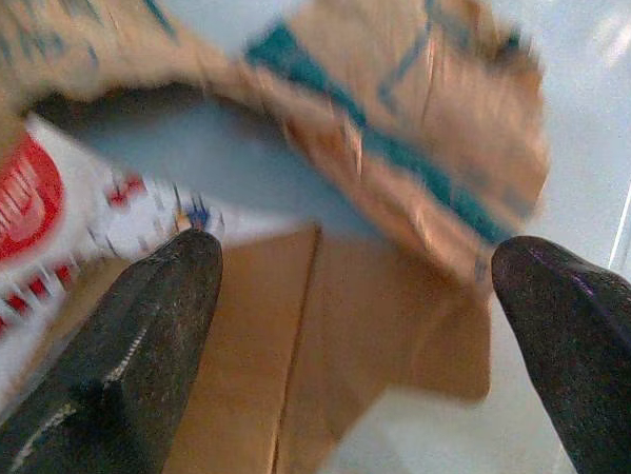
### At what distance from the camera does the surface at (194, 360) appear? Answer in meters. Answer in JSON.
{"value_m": 0.08}

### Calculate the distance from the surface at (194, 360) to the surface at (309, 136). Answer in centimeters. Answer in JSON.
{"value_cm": 7}

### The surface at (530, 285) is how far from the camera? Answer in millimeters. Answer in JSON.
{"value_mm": 82}

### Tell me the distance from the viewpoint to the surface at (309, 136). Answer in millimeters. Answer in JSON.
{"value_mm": 123}

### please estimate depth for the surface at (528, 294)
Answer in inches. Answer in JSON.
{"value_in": 3}

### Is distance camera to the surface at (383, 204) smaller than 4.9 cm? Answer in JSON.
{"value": false}

